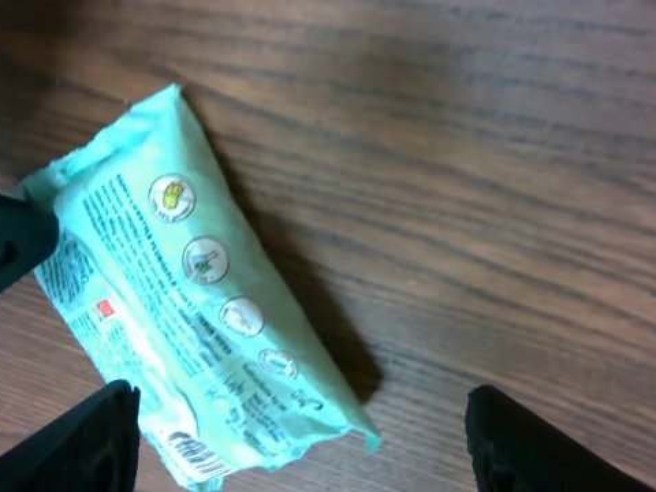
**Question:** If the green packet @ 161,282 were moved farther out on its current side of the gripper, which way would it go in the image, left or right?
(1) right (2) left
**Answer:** (2) left

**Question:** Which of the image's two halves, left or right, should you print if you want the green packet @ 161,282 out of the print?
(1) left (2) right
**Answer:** (2) right

